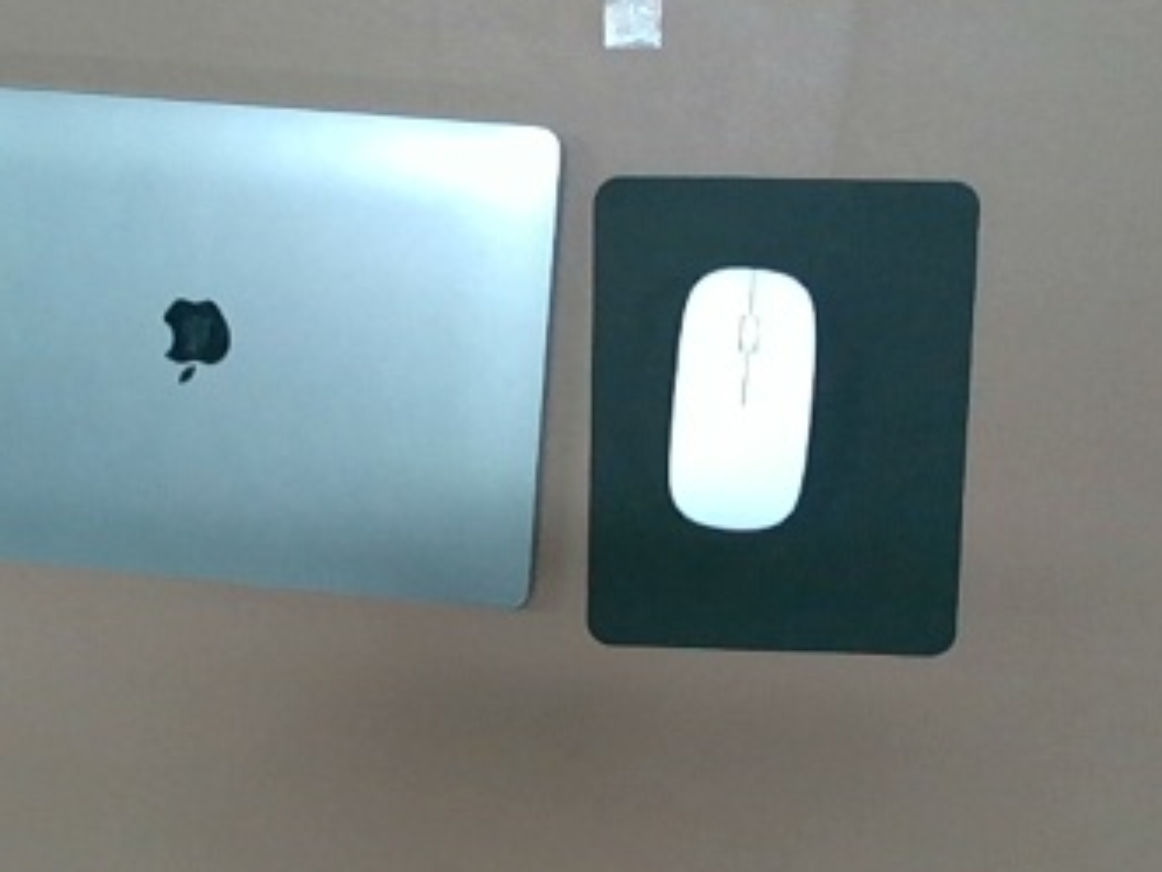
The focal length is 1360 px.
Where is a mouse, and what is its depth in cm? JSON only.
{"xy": [740, 404], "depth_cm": 59.2}
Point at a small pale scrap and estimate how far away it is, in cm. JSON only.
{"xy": [635, 12], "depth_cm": 57.5}
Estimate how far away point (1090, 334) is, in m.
0.578
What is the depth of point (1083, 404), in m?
0.582
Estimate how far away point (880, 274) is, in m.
0.581
